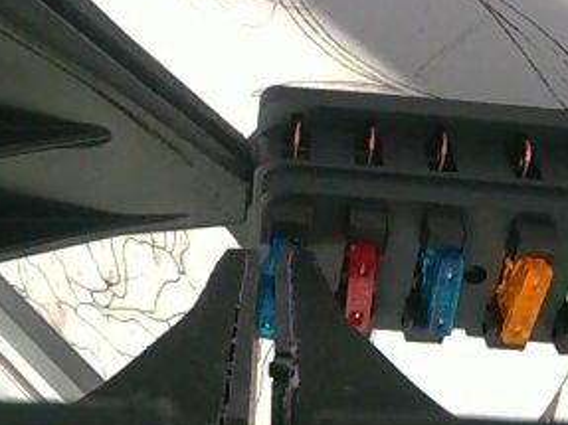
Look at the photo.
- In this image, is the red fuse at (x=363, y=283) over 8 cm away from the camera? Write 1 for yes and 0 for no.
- 1
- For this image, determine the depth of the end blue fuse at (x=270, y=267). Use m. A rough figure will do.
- 0.13 m
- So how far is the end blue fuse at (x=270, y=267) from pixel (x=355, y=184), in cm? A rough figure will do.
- 3 cm
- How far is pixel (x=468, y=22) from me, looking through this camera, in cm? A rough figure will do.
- 19 cm
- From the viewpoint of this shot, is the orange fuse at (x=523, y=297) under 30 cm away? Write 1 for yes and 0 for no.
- 1
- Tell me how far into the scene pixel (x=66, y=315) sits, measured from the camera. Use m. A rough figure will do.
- 0.33 m
